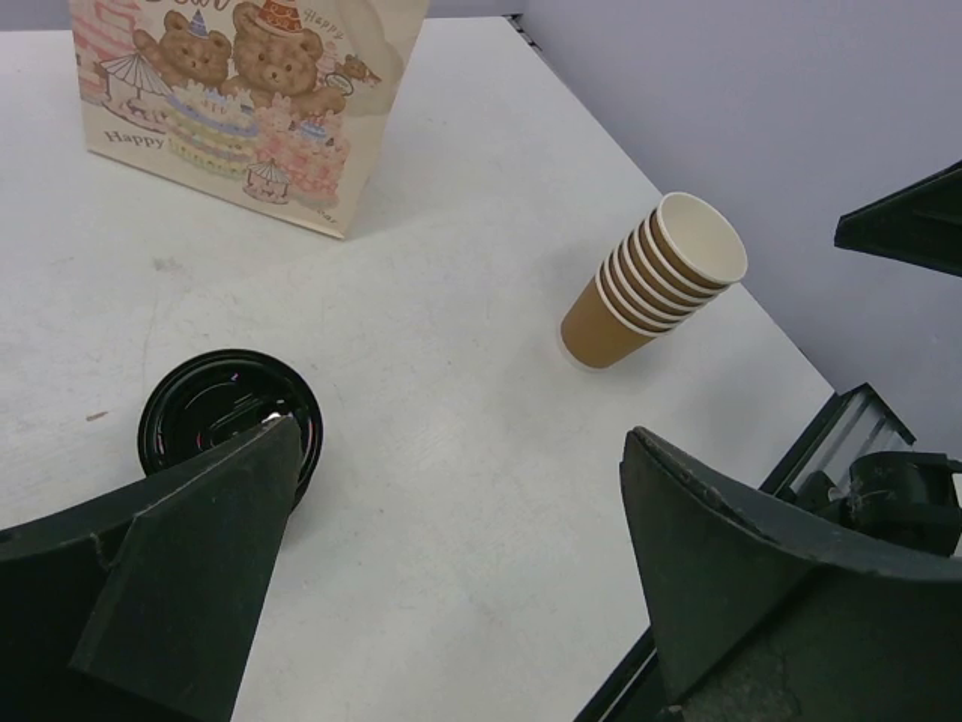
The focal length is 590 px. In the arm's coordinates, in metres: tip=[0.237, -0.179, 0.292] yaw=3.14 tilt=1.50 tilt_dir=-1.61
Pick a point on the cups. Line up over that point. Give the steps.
Cups: pixel (654, 277)
Going straight down, the gripper lands at: (282, 628)
Error right in the picture ≈ 0.212 m
Error up in the picture ≈ 0.248 m
Picture right, in the arm's axes = (cos(yaw), sin(yaw)) = (cos(3.14), sin(3.14)) = (-1.000, 0.002)
Picture up, in the arm's axes = (-sin(yaw), cos(yaw)) = (-0.002, -1.000)
Move = error right × picture right + error up × picture up = 0.212 × (-1.000, 0.002) + 0.248 × (-0.002, -1.000) = (-0.212, -0.248) m
Target = tip + move = (0.237, -0.179) + (-0.212, -0.248) = (0.025, -0.427) m
Length of the move = √((-0.212)² + (-0.248)²) = 0.326 m
Lined up before moving (within 0.02 m)? 0.326 ≥ 0.02, so no
